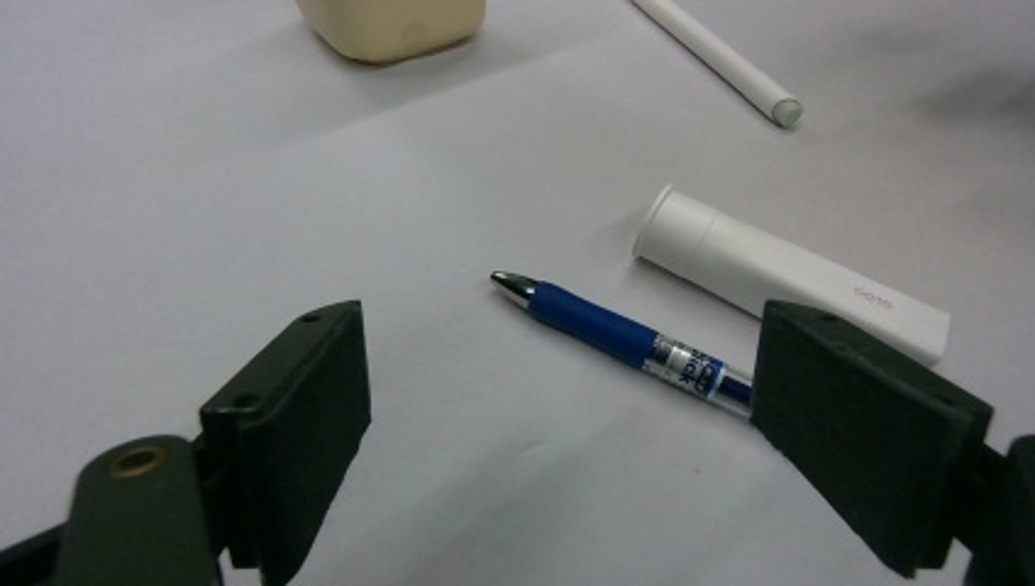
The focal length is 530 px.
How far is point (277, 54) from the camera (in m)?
0.265
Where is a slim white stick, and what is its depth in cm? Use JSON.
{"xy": [755, 86], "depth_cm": 24.5}
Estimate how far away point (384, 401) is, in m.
0.146
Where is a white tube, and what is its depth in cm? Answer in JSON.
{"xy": [716, 250], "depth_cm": 16.1}
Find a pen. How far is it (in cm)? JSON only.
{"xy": [645, 347], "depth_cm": 15.0}
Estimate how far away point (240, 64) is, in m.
0.257
